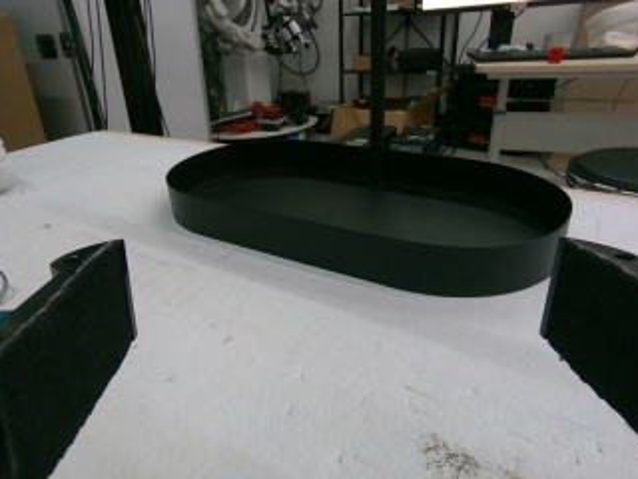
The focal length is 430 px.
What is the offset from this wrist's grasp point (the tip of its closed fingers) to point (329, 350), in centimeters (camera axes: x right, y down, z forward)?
(0.3, 4.4, 8.4)

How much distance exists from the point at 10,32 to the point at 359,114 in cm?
176.9

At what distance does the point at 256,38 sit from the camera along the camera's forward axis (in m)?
2.73

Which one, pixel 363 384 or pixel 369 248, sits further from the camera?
pixel 369 248

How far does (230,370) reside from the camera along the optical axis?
186 millimetres

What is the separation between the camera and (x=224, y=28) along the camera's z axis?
2626mm

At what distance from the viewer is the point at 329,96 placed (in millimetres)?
3441

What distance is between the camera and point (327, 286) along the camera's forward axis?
24.3cm

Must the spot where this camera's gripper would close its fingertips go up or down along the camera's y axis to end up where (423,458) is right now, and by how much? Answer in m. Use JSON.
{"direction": "down", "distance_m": 0.067}

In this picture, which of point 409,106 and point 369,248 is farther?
point 409,106

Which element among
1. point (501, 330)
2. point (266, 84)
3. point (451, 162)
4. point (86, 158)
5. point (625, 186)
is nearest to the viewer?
point (501, 330)

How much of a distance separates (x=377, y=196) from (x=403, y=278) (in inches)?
5.47

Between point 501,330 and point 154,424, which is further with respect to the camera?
point 501,330

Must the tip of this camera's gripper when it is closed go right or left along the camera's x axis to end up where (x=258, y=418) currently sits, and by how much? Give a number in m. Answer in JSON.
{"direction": "left", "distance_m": 0.025}

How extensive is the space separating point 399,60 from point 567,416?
116.61 inches

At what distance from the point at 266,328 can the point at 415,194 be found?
0.654 ft

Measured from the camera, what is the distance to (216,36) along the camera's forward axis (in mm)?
2729

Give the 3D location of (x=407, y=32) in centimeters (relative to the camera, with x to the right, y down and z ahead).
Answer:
(60.2, -141.2, 299.1)

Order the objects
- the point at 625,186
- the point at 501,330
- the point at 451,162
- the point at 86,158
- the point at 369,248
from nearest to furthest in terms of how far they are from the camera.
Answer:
the point at 501,330
the point at 369,248
the point at 451,162
the point at 86,158
the point at 625,186

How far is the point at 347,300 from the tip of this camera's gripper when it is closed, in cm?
12.2

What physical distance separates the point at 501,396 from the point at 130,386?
0.492 ft

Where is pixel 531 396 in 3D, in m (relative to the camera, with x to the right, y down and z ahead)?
(0.081, 0.060, 0.171)

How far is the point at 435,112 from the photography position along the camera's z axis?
9.190 feet

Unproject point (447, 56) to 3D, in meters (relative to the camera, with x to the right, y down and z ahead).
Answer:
(0.858, -1.225, 2.954)

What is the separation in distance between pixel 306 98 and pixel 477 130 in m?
1.29

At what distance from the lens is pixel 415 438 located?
0.15 m

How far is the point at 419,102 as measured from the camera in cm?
253.0
